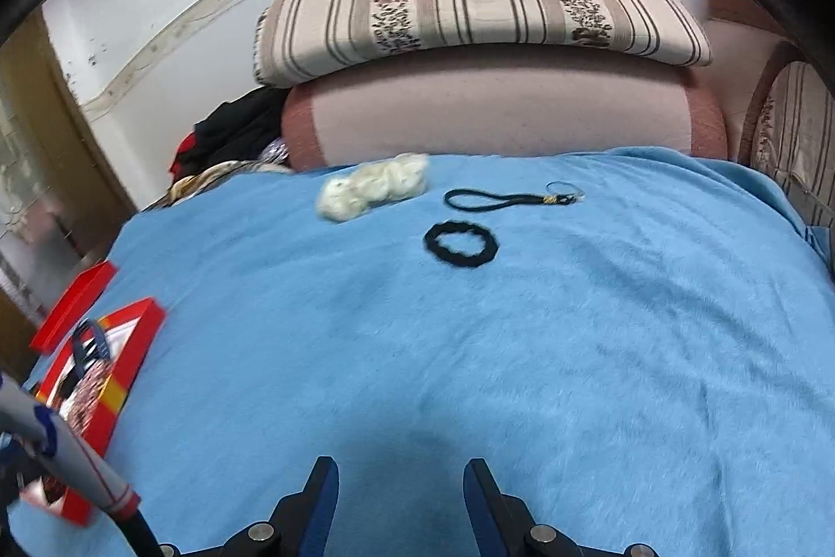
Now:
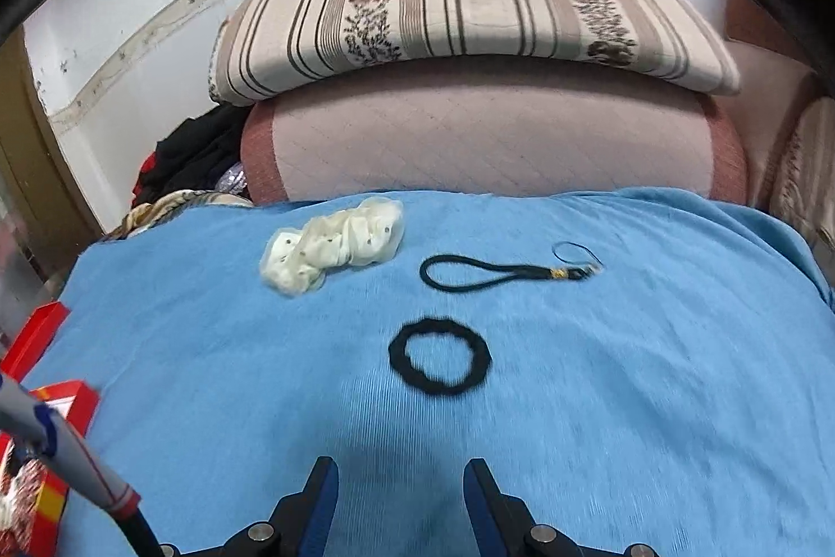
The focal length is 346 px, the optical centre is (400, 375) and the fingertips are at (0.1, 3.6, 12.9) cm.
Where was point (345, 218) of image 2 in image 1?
[384, 166]
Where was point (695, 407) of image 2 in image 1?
[656, 272]
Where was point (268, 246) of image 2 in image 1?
[321, 190]
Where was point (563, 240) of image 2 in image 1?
[556, 181]
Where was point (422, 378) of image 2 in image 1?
[447, 252]
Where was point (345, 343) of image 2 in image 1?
[390, 242]
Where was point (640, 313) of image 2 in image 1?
[614, 223]
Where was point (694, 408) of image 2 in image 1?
[656, 273]
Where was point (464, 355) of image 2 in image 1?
[478, 243]
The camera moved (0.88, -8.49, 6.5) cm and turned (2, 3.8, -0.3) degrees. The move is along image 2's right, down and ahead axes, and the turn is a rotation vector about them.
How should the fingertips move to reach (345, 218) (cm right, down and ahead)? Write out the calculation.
Same point in image 1: (384, 166)
Lens distortion: too large to triangulate
Estimated depth ≈ 26.8 cm
Right of the camera ≈ -4.7 cm
Down from the camera ≈ -13.2 cm
Offset = (right, down, depth) − fingertips = (-4.7, -13.2, 26.8) − (0.1, 3.6, 12.9) = (-4.8, -16.8, 13.9) cm
Between the fingers? no
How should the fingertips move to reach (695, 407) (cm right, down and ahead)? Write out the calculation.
Same point in image 1: (656, 272)
Lens distortion: too large to triangulate
Estimated depth ≈ 14.3 cm
Right of the camera ≈ 16.8 cm
Down from the camera ≈ 1.8 cm
Offset = (right, down, depth) − fingertips = (16.8, 1.8, 14.3) − (0.1, 3.6, 12.9) = (16.7, -1.8, 1.4) cm
Between the fingers? no
